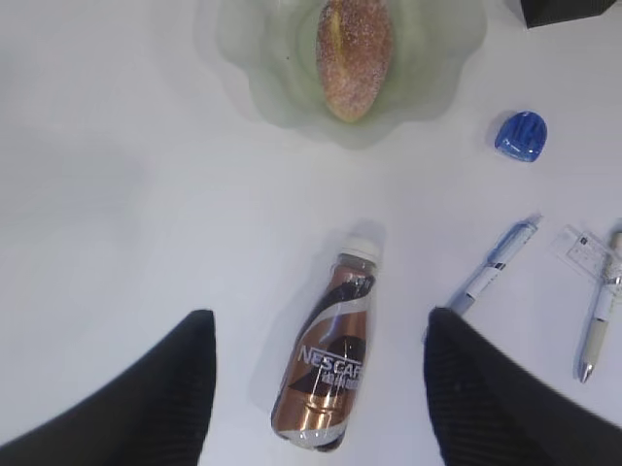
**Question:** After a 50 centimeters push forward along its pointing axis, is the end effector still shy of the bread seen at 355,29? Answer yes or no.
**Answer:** No.

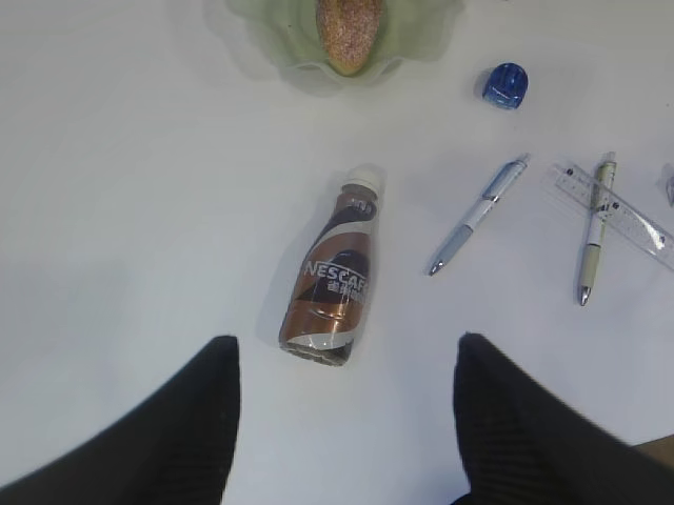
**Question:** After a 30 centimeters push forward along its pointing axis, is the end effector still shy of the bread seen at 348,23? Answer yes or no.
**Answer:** Yes.

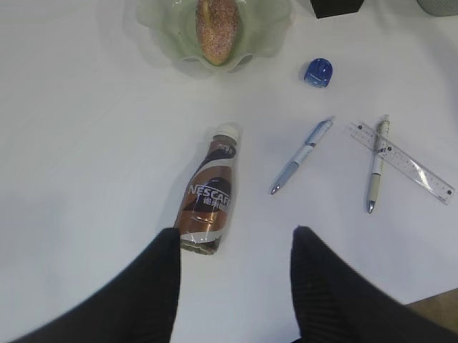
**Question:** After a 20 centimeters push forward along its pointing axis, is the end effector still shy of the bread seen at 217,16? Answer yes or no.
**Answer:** Yes.

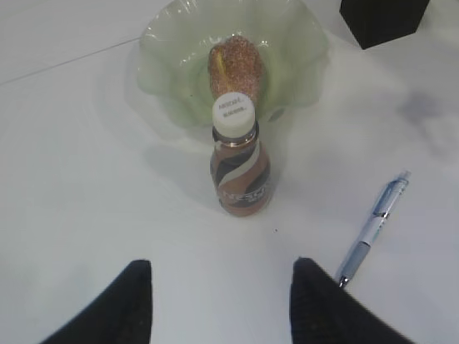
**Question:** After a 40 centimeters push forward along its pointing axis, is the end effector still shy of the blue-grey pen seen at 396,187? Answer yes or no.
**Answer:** No.

